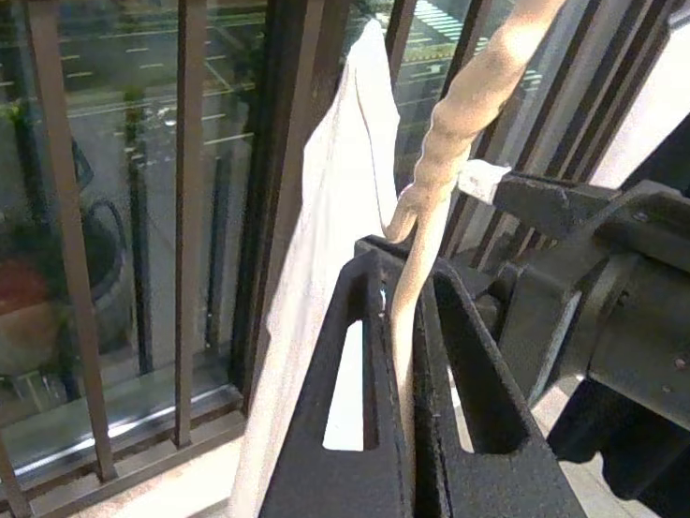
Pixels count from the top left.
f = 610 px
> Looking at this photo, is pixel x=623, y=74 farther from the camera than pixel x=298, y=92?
Yes.
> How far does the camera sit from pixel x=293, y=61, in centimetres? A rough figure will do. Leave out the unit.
67
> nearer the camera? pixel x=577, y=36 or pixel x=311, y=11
pixel x=311, y=11
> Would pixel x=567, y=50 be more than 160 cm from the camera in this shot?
No.
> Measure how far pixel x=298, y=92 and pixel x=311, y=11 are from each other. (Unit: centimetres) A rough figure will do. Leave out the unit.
9
